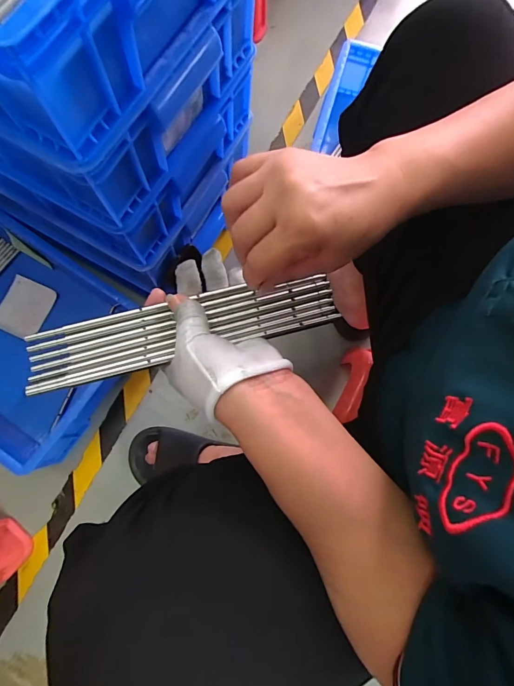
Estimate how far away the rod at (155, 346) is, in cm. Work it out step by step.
Edge pixels: (30, 367), (333, 310)
True span ≈ 25.1 cm
Span in pixels = √((333 − 30)² + (367 − 310)²) = 308 px
Focal length ≈ 360 px
Depth = focal length × true span / span in pixels = 360 × 25.1 / 308 = 29.3 cm
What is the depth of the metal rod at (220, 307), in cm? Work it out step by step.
Edge pixels: (25, 339), (333, 301)
True span ≈ 26.1 cm
Span in pixels = √((333 − 25)² + (339 − 301)²) = 310 px
Depth = focal length × true span / span in pixels = 360 × 26.1 / 310 = 30.3 cm
